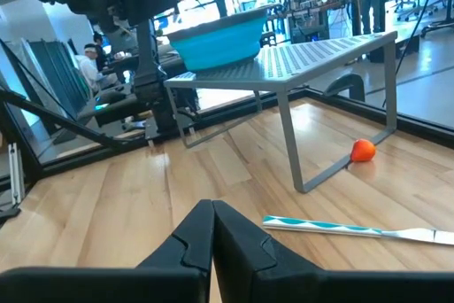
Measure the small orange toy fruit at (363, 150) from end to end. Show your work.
True span: about 3.2 cm
Edge pixels: (363, 139), (363, 161)
Span in pixels = 161 - 139 = 22 px
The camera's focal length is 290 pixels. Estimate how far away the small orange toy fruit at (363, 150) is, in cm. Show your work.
Distance from the camera = focal length * true span / span in pixels = 290 * 3.2 / 22 = 42.2 cm
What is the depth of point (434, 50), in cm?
362.6
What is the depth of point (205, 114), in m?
0.76
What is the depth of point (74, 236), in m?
0.45
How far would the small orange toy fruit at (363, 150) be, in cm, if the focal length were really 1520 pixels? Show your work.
Distance from the camera = focal length * true span / span in pixels = 1520 * 3.2 / 22 = 221.1 cm
